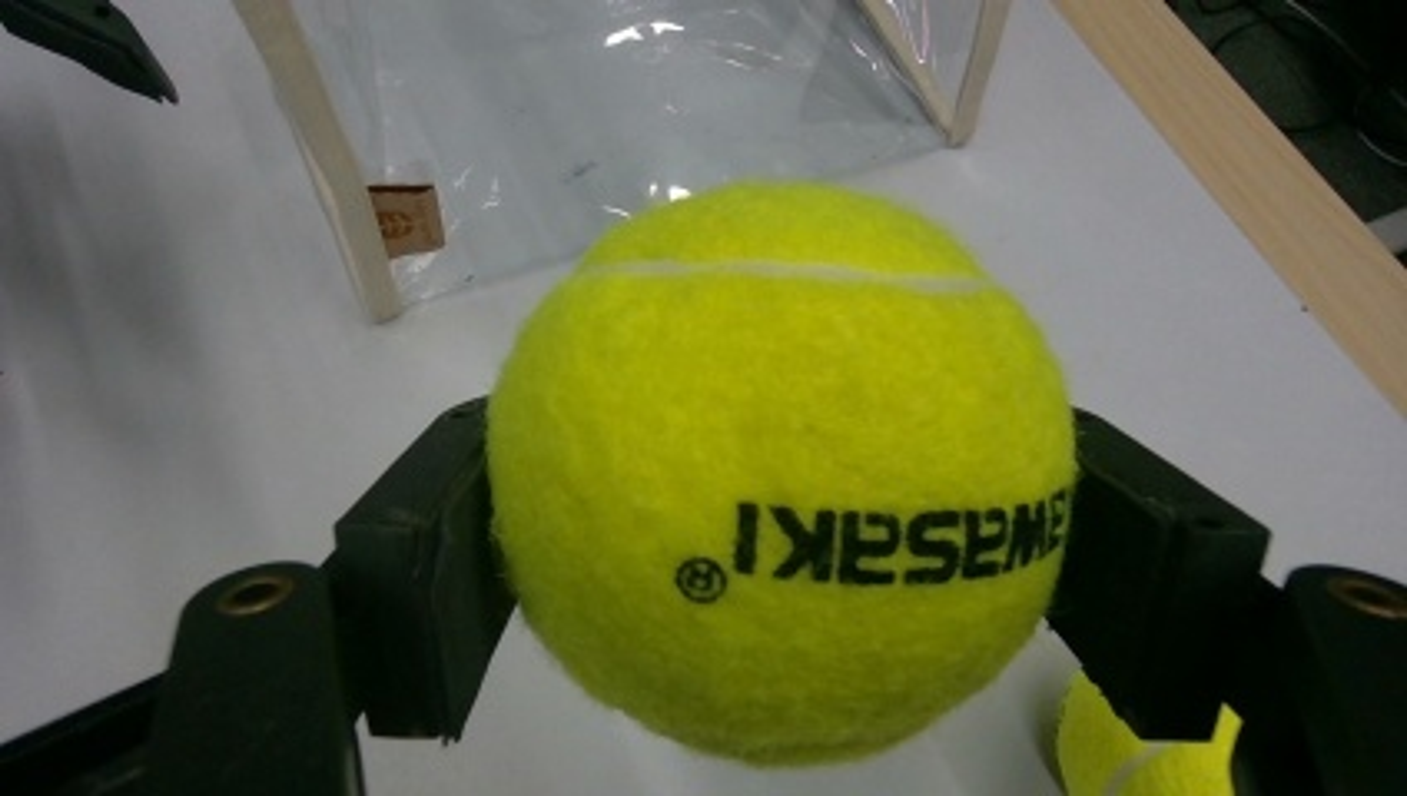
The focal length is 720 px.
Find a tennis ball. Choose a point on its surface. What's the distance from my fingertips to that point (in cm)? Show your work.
Where the fingertips would meet: at (759, 439), depth: about 11.2 cm
Tennis ball: at (784, 422), depth: about 6.0 cm
Forward = object depth - fingertip depth = 6.0 - 11.2 = -5.2 cm
Right of the fingertips: about -0.2 cm
Down from the fingertips: about -0.4 cm
Total distance = sqrt(forward^2 + right^2 + down^2) = sqrt((-5.2)^2 + (-0.2)^2 + (-0.4)^2) = 5.2 cm
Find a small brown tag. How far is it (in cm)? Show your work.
Pixel: (403, 203)
Edge pixels: (378, 223), (440, 211)
Size in pixels = sqrt((440 - 378)^2 + (223 - 211)^2) = 63 px
Physical size: about 1.7 cm
Depth = focal length * physical size / size in pixels = 720 * 1.7 / 63 = 19.4 cm
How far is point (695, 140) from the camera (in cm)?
29.0
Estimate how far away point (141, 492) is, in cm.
21.2
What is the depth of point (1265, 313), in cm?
29.7
